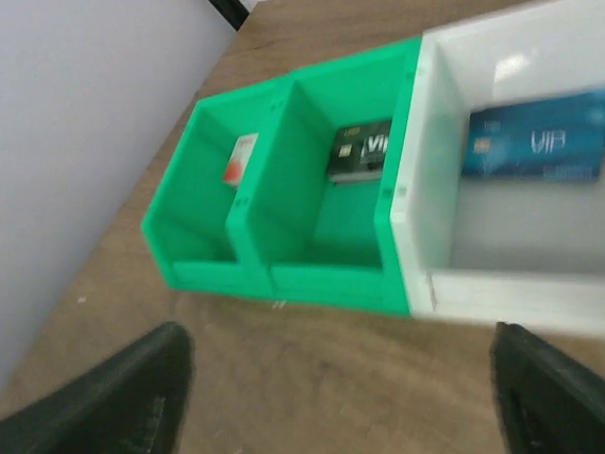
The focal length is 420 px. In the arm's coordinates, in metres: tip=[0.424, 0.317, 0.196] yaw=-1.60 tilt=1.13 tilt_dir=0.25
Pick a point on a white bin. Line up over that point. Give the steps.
White bin: at (544, 256)
Going straight down, the gripper lands at: (512, 431)
Gap right in the image: about 0.040 m
Gap up in the image: about 0.089 m
Image right, in the arm's axes = (cos(yaw), sin(yaw)) = (cos(-1.60), sin(-1.60)) = (-0.029, -1.000)
Image up, in the arm's axes = (-sin(yaw), cos(yaw)) = (1.000, -0.029)
Move = gap right * image right + gap up * image up = 0.040 * (-0.029, -1.000) + 0.089 * (1.000, -0.029) = (0.088, -0.043) m
New position = tip + move = (0.424, 0.317) + (0.088, -0.043) = (0.512, 0.274) m
Distance to move = sqrt(0.088^2 + (-0.043)^2) = 0.098 m
Already lined up (within 0.02 m)? 0.098 >= 0.02, so no
